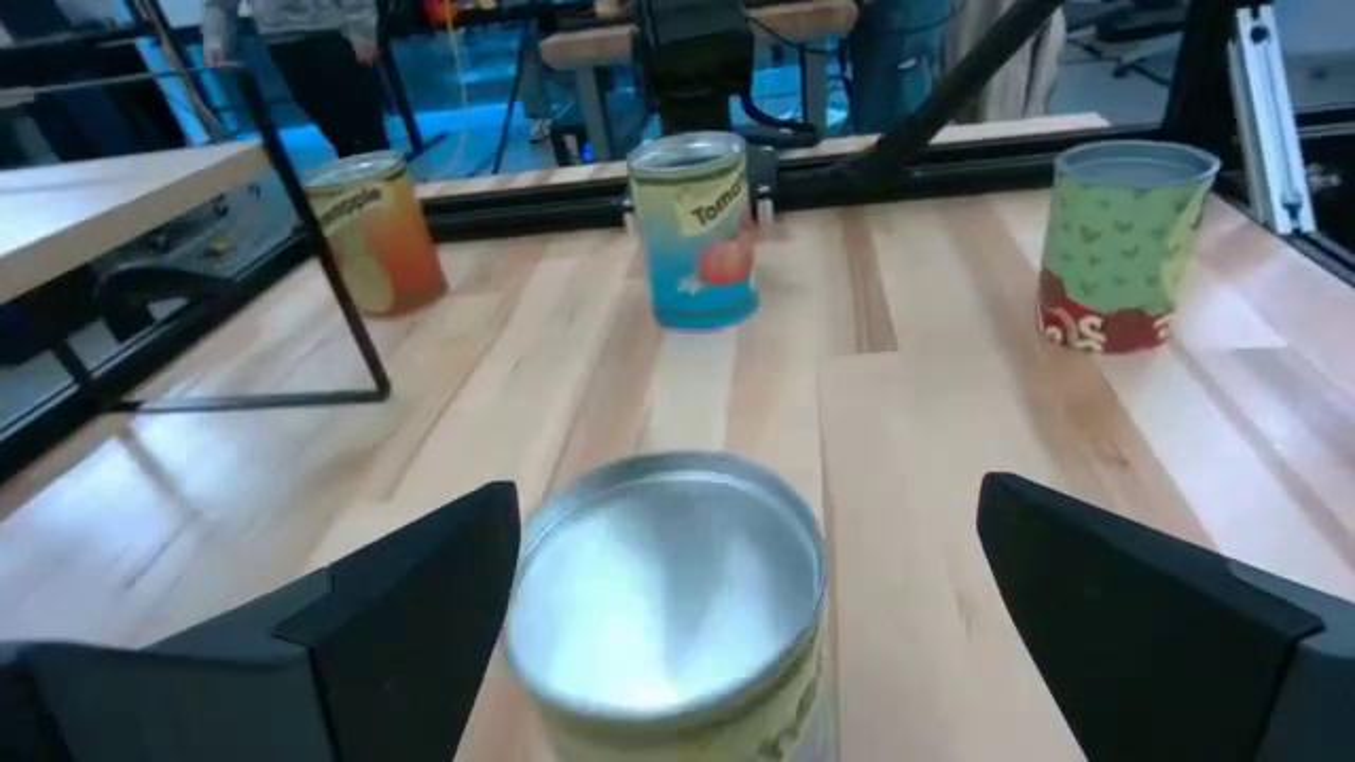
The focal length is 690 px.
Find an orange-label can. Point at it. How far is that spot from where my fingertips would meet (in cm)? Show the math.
Where the fingertips would meet: pixel (747, 508), depth ≈ 11.0 cm
Orange-label can: pixel (360, 189), depth ≈ 44.0 cm
Forward = object depth - fingertip depth = 44.0 - 11.0 = 33.0 cm
Right of the fingertips ≈ -21.9 cm
Down from the fingertips ≈ -14.7 cm
Distance = √(forward² + right² + down²) = √(33.0² + (-21.9)² + (-14.7)²) = 42.2 cm
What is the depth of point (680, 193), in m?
0.364
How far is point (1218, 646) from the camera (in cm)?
6.4
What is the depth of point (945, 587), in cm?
24.0
